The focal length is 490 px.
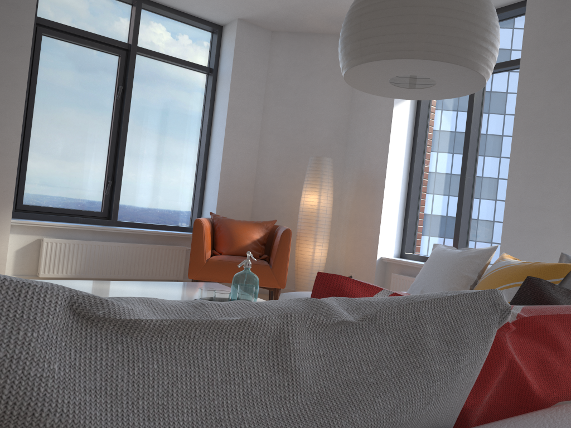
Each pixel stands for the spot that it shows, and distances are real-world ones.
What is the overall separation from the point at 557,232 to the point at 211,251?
2933 millimetres

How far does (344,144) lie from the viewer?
5509 millimetres

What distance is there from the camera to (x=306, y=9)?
5.00 metres

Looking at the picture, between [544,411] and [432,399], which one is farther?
[544,411]

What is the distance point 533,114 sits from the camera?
3790 mm

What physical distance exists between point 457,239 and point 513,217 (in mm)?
827

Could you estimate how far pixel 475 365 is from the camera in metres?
0.44

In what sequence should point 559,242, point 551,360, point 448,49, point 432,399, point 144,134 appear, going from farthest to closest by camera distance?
point 144,134 > point 559,242 > point 448,49 > point 551,360 > point 432,399

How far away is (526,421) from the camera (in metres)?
0.46

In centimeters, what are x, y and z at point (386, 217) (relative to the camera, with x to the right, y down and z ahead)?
(102, 3, 501)

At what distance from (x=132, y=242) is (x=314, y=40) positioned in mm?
2985

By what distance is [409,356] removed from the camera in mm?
403

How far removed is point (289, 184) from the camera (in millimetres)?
5595

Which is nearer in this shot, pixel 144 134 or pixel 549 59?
pixel 549 59

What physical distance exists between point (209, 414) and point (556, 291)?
65cm

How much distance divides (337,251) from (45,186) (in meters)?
3.06

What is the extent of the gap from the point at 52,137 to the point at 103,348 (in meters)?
5.12

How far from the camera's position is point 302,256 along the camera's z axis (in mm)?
5040

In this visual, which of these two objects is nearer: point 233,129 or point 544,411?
point 544,411

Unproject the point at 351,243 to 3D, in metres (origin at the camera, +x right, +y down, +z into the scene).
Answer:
(0.71, 0.31, 5.28)

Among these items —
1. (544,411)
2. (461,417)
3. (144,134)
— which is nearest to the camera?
(544,411)

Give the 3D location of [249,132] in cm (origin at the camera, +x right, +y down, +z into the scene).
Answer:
(-41, -92, 559)

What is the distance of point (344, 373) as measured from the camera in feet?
1.23
